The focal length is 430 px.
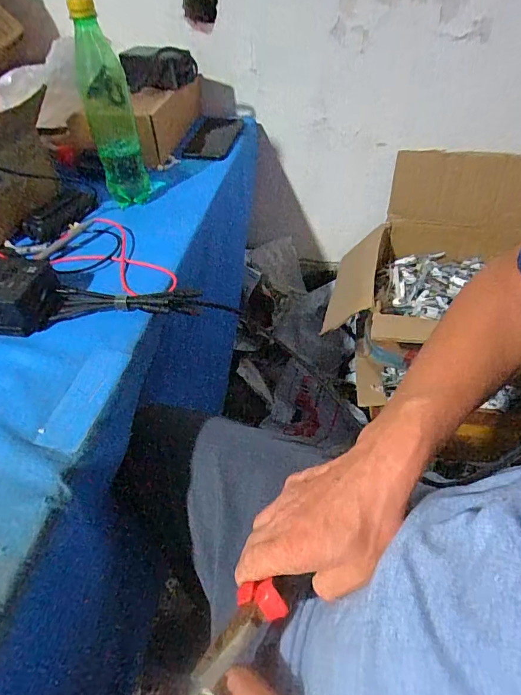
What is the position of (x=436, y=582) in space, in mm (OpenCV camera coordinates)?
(100, 133, 243)

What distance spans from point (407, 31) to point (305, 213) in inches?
15.24

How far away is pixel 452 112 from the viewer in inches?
36.23

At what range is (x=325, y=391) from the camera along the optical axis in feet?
3.532

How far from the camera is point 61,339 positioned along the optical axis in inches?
17.88

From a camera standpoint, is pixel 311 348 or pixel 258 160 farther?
pixel 311 348

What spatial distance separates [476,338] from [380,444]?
113 millimetres

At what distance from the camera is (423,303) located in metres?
0.913

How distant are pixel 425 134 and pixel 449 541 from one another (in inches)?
37.79

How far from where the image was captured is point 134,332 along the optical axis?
463 millimetres

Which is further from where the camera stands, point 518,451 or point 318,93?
point 318,93

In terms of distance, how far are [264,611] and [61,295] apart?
0.368 meters

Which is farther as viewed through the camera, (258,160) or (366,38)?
(258,160)

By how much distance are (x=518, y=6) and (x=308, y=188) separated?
0.456 metres

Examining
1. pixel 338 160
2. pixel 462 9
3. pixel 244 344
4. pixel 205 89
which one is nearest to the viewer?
pixel 462 9

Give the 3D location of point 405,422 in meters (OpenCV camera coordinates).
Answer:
(0.103, 0.054, 0.307)

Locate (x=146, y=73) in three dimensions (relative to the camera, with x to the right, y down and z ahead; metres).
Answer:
(-0.192, -0.462, 0.736)

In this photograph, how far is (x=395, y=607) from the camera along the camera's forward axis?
24.2 cm

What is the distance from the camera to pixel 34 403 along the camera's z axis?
1.317 feet

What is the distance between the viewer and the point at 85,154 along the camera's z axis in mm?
701

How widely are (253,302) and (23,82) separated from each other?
59.9 cm

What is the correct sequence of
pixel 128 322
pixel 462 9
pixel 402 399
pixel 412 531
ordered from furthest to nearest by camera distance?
pixel 462 9
pixel 128 322
pixel 402 399
pixel 412 531

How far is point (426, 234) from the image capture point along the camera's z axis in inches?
36.86
